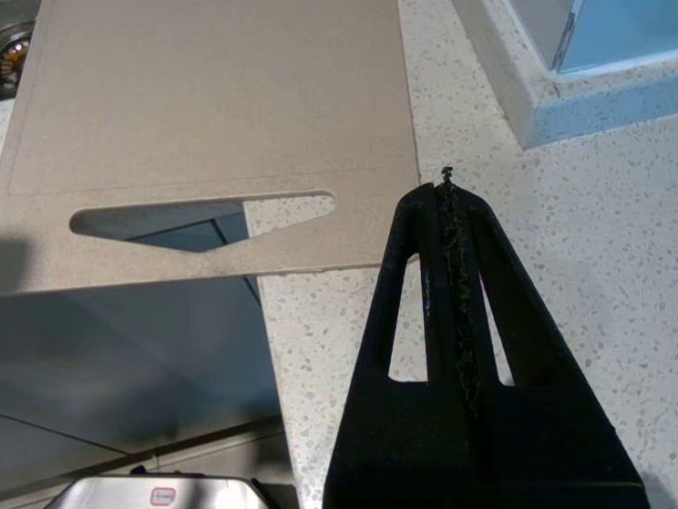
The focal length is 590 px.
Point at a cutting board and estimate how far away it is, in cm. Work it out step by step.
Pixel: (215, 87)
Endpoints: (19, 96), (404, 66)
Span in the image = √((404 - 19)² + (96 - 66)²) = 386 px
Actual span ≈ 24.4 cm
Depth = focal length · actual span / span in the image = 590 · 24.4 / 386 = 37.3 cm
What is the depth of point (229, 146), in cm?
35.1
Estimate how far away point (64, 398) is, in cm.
60.8
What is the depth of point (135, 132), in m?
0.358
